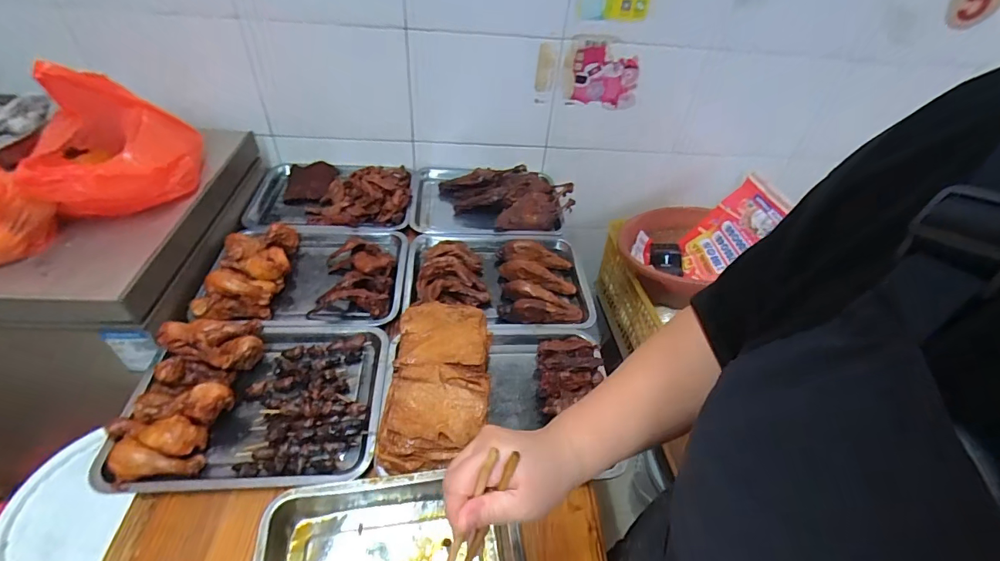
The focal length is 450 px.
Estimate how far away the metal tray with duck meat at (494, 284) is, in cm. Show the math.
Edge pixels: (404, 284), (589, 284)
Actual size ≈ 35.8 cm
Size in pixels = 589 - 404 = 185 px
Distance from the camera = focal length * actual size / size in pixels = 450 * 35.8 / 185 = 87.1 cm
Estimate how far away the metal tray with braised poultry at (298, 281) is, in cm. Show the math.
Edge pixels: (208, 272), (403, 279)
Actual size ≈ 36.3 cm
Size in pixels = sqrt((403 - 208)^2 + (279 - 272)^2) = 195 px
Distance from the camera = focal length * actual size / size in pixels = 450 * 36.3 / 195 = 83.8 cm
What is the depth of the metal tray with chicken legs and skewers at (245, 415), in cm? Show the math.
Edge pixels: (105, 441), (377, 430)
Actual size ≈ 39.0 cm
Size in pixels = sqrt((377 - 105)^2 + (441 - 430)^2) = 272 px
Distance from the camera = focal length * actual size / size in pixels = 450 * 39.0 / 272 = 64.5 cm
